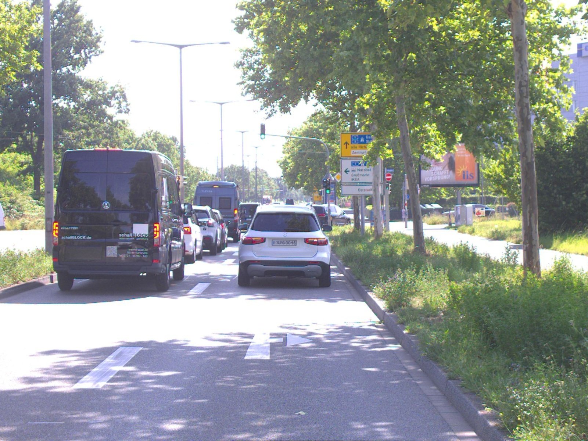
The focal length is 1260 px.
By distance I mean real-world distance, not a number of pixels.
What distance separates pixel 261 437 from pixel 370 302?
41.4ft

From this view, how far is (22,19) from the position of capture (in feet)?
163

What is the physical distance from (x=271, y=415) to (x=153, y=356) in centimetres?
394

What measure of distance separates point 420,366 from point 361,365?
1.95 feet

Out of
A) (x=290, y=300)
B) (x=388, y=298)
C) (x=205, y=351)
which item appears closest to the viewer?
(x=205, y=351)

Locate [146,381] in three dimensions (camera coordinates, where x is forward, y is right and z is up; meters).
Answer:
(11.23, -1.31, -1.43)

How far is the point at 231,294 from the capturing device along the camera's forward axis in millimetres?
22344

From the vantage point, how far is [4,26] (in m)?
48.4

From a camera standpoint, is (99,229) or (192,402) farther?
(99,229)

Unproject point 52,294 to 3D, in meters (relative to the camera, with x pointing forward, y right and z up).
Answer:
(21.66, -4.16, -1.27)

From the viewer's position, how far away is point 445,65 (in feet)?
97.0

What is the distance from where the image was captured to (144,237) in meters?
21.6

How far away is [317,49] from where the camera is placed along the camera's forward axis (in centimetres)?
4809

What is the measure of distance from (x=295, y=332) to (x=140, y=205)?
22.2 ft

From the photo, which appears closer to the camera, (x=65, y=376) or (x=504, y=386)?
(x=504, y=386)

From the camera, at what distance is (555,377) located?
8733 mm

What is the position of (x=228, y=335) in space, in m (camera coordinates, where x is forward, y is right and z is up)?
(15.25, -0.80, -1.38)

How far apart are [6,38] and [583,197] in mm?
23101

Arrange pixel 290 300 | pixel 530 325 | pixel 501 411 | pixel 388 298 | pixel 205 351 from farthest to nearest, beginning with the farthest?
pixel 290 300 → pixel 388 298 → pixel 205 351 → pixel 530 325 → pixel 501 411

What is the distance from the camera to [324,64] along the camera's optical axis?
45882 mm

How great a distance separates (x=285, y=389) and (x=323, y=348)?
336 cm

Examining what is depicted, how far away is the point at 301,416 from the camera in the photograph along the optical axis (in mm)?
9339
